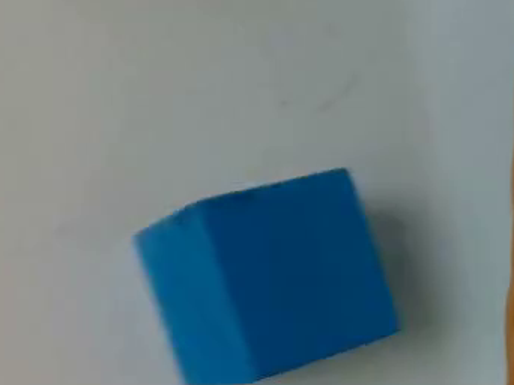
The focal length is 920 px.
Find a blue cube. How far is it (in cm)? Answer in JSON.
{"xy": [269, 277], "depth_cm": 25.5}
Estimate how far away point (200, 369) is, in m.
0.28
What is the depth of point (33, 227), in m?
0.28
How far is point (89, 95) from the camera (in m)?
0.29
